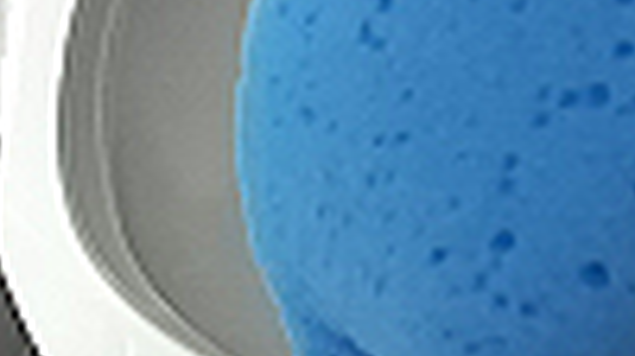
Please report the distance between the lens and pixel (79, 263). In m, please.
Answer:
Somewhere near 0.368 meters.
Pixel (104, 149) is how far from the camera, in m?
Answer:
Roughly 0.445 meters from the viewpoint.
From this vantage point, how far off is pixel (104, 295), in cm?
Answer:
Somewhere near 35.0 centimeters.
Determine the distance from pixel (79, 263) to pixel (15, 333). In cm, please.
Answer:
My estimate is 59.5 centimeters.
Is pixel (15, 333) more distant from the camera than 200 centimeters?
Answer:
No
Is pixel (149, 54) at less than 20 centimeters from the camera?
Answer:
No
